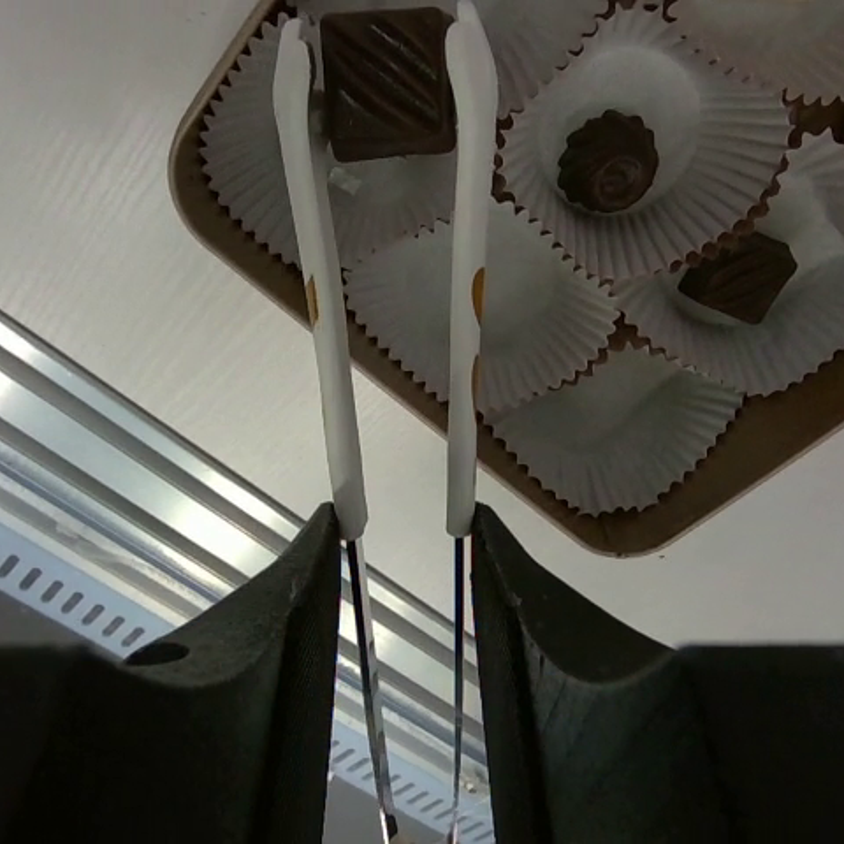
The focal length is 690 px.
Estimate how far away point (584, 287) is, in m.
0.21
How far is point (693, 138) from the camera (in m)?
0.20
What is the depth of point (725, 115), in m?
0.19
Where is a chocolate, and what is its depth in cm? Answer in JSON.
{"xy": [389, 95], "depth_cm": 12.9}
